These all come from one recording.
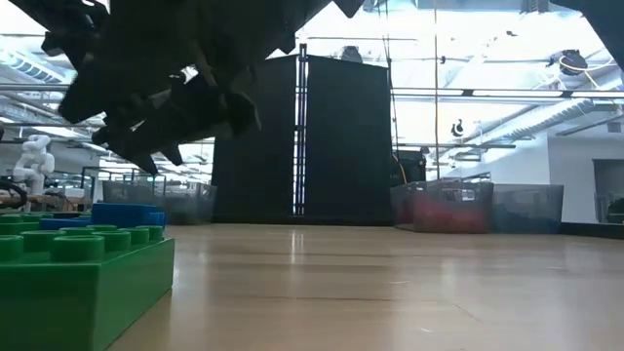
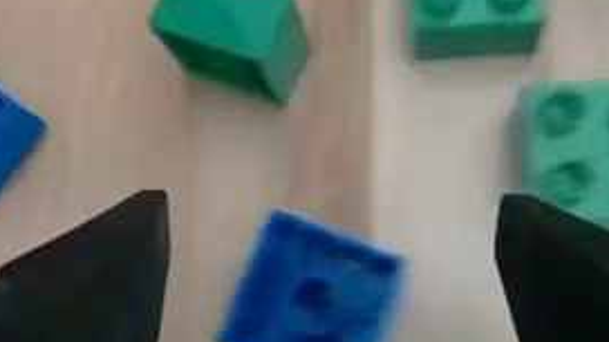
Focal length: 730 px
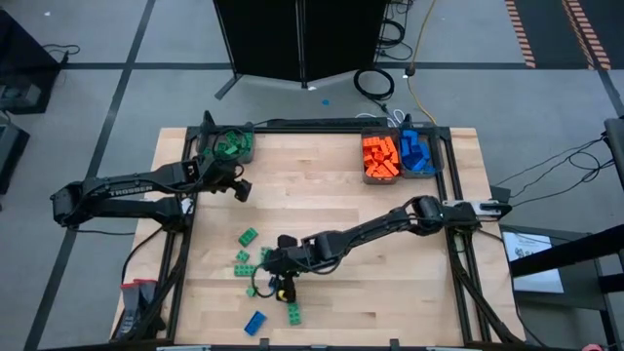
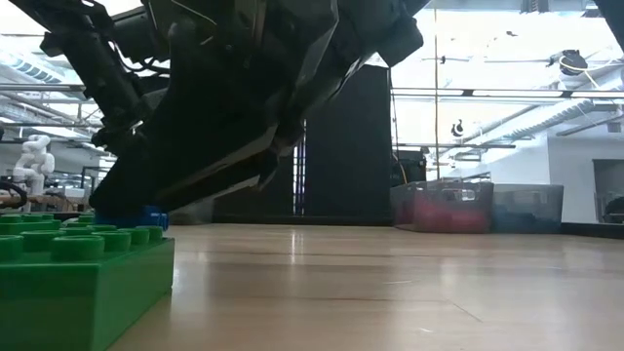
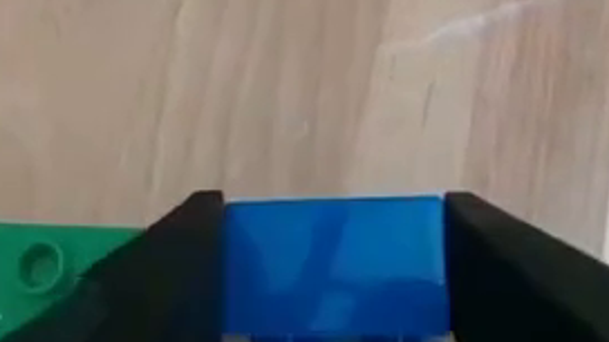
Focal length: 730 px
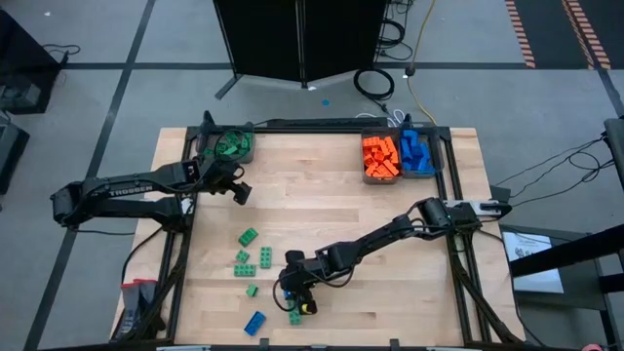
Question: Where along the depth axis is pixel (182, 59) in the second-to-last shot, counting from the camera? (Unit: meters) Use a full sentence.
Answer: Pixel (182, 59) in the second-to-last shot lies at roughly 0.149 metres from the camera.

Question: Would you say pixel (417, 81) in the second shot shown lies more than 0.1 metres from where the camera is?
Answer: Yep.

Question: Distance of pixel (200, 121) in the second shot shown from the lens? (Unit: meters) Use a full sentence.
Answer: The range from the camera to pixel (200, 121) in the second shot shown is 0.196 metres.

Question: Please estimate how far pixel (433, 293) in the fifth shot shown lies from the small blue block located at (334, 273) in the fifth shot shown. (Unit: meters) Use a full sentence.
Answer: A straight line from pixel (433, 293) in the fifth shot shown to the small blue block located at (334, 273) in the fifth shot shown would be 0.013 metres long.

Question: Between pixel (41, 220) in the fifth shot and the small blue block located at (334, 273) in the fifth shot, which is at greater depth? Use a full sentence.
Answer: Comparing how far pixel (41, 220) in the fifth shot and the small blue block located at (334, 273) in the fifth shot are from the camera, the farther is pixel (41, 220) in the fifth shot.

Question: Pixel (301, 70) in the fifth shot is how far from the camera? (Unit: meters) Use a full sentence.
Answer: In camera coordinates, pixel (301, 70) in the fifth shot has a depth of 0.144 metres.

